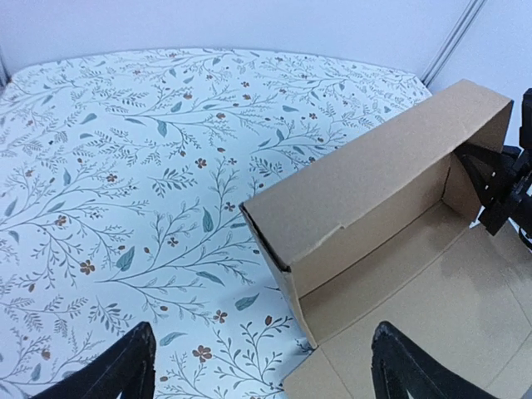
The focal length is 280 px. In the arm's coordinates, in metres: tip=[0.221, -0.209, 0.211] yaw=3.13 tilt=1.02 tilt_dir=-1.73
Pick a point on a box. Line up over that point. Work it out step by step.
Box: pixel (366, 240)
Spot straight below the gripper: (215, 349)
Gap right in the picture ≈ 0.153 m
Gap up in the picture ≈ 0.114 m
Picture right, in the arm's axes = (cos(yaw), sin(yaw)) = (cos(3.13), sin(3.13)) = (-1.000, 0.012)
Picture up, in the arm's axes = (-sin(yaw), cos(yaw)) = (-0.012, -1.000)
Move = gap right · picture right + gap up · picture up = 0.153 · (-1.000, 0.012) + 0.114 · (-0.012, -1.000) = (-0.154, -0.112) m
New position = tip + move = (0.221, -0.209) + (-0.154, -0.112) = (0.067, -0.321) m
Distance to move = √((-0.154)² + (-0.112)²) = 0.190 m
Lined up before the move (within 0.02 m)? 0.190 ≥ 0.02, so no
